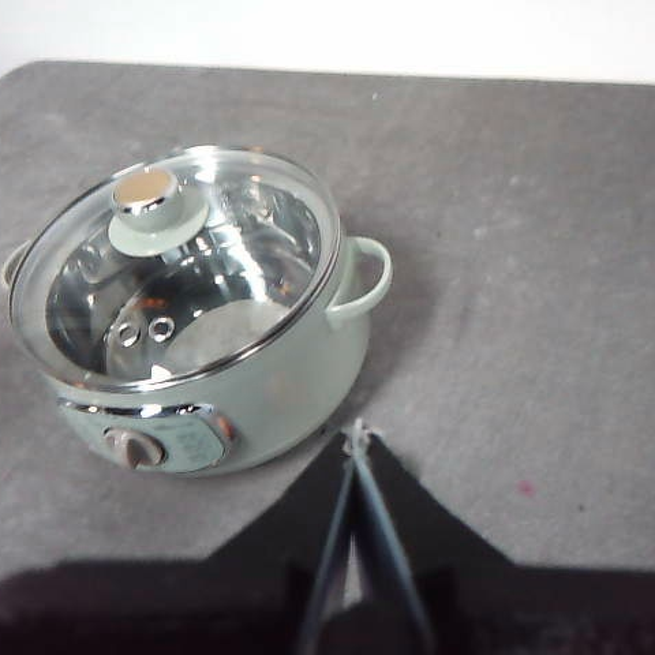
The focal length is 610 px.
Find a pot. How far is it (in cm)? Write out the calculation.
Position in the image: (284, 389)
Endpoints: (70, 423), (331, 197)
Span in the image = sqrt((331 - 70)**2 + (423 - 197)**2) = 345 px
True span ~ 23.8 cm
Distance = focal length * true span / span in the image = 610 * 23.8 / 345 = 42.1 cm
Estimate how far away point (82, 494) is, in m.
0.482
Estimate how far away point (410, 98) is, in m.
0.763
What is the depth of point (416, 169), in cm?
67.1
